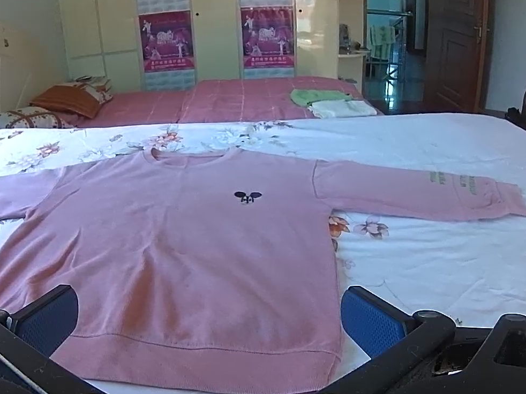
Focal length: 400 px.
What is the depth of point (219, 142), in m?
0.879
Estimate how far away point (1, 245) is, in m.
0.585
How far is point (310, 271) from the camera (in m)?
0.484
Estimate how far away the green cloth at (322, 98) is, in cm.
200.7
